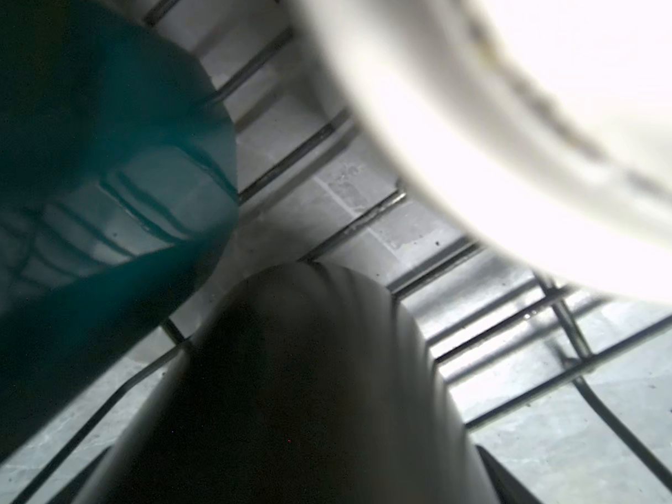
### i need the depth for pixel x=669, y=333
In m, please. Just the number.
0.149

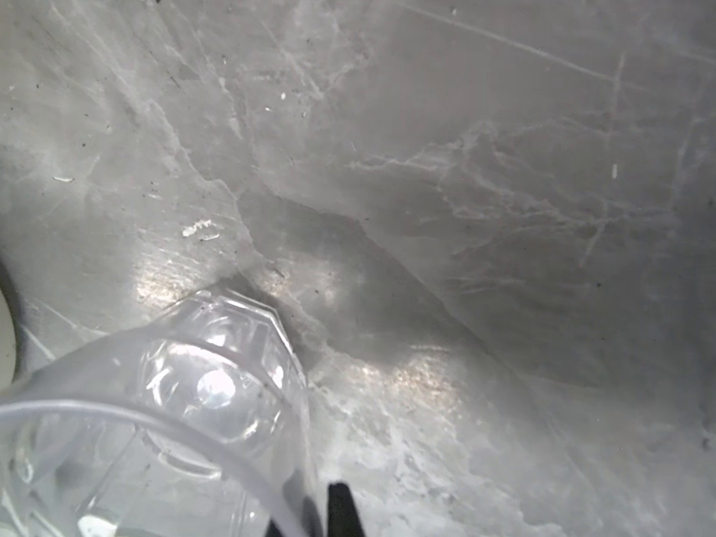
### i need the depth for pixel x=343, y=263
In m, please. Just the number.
0.150

